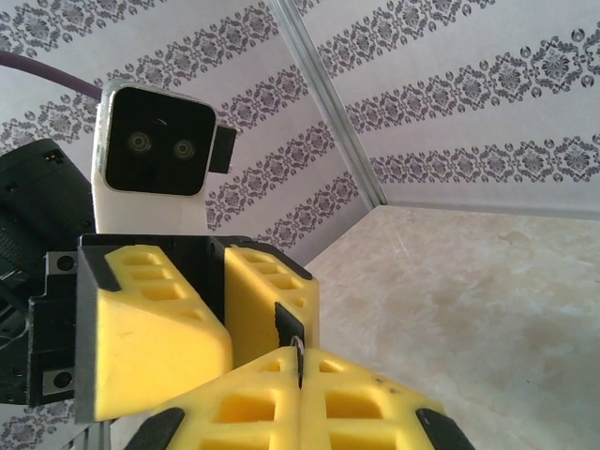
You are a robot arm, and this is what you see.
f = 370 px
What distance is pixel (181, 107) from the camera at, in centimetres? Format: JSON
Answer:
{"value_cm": 15.5}
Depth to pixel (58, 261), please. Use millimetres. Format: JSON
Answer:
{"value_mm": 145}
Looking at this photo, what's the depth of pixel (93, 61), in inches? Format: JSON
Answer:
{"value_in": 24.6}
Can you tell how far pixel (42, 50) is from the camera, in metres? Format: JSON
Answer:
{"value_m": 0.590}
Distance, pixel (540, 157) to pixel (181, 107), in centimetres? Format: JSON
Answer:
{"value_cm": 56.4}
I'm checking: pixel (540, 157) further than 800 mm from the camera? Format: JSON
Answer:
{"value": false}
